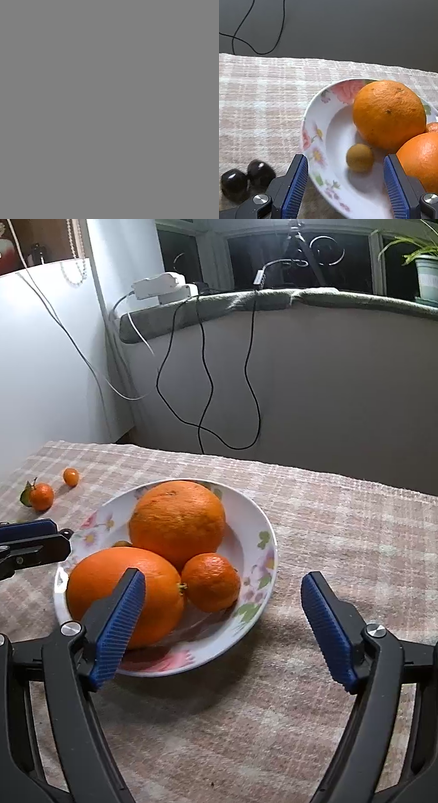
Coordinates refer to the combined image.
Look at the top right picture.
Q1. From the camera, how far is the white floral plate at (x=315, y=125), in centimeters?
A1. 18.3 cm

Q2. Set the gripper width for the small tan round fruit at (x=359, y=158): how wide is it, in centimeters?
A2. 2.6 cm

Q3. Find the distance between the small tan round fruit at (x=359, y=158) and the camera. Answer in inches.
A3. 6.8 in

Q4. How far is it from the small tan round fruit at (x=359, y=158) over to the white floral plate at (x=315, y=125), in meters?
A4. 0.048 m

